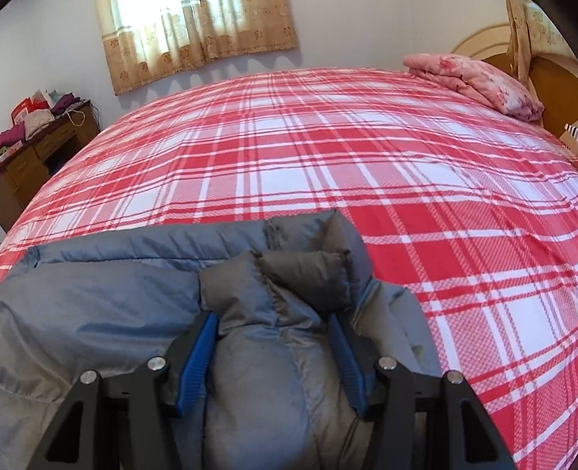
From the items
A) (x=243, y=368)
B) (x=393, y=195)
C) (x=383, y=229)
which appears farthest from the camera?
(x=393, y=195)

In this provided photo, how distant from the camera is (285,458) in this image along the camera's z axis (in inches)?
2.39

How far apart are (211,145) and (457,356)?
351mm

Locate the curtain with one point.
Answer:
(194, 27)

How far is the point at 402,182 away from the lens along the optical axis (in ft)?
0.68

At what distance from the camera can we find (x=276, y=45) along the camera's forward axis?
1397mm

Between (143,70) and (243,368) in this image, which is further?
(143,70)

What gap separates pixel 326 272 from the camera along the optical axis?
11.0cm

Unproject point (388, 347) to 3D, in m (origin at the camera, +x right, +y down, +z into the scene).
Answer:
(0.043, 0.046, 0.090)

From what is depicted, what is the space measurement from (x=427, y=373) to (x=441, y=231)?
11.4cm

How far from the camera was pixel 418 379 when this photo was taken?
0.07m

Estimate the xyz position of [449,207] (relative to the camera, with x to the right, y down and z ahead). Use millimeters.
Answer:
(140, -27, 178)

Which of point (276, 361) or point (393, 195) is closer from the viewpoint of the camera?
point (276, 361)

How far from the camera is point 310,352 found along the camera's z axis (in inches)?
3.94

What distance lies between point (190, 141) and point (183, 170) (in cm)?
9.9

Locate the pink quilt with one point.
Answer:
(476, 79)

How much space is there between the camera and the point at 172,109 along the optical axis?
60.7 cm

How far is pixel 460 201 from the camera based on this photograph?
0.595 feet

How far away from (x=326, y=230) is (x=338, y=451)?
0.10m
